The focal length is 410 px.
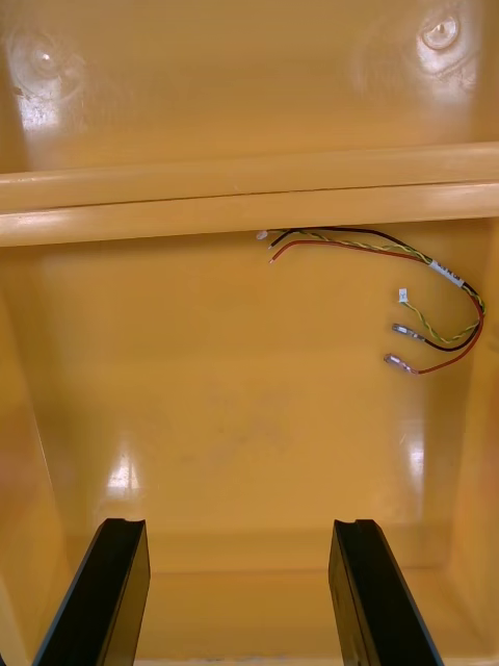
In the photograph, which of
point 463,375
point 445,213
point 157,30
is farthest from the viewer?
point 463,375

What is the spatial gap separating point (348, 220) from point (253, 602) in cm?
28.5

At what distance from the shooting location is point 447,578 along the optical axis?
31.7 centimetres

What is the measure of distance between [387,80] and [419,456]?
0.240 metres

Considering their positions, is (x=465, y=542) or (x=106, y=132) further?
(x=465, y=542)

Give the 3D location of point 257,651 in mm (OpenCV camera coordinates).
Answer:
(11, 214, 272)

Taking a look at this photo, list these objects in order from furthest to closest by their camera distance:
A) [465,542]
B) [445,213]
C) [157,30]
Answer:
[465,542]
[157,30]
[445,213]

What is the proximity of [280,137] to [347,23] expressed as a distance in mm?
63

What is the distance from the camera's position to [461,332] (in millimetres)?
261

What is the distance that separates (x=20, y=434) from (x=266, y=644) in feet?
0.720

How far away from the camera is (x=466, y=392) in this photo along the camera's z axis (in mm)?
274

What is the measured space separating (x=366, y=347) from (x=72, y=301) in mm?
190

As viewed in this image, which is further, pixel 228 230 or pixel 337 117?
pixel 337 117

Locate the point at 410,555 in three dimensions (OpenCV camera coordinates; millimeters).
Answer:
(133, 175, 319)

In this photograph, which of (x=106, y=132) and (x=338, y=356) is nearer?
(x=106, y=132)

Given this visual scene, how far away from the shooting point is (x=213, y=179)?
0.173 metres

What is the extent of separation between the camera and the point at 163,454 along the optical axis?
0.962 feet

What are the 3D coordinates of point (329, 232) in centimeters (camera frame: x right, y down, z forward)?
(5.2, -5.9, 24.3)

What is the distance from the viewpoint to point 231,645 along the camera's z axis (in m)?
0.277

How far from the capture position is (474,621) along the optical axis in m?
0.291

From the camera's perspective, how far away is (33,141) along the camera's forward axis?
9.01 inches

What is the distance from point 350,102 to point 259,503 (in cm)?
26.9

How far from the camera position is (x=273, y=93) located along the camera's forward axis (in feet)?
0.718
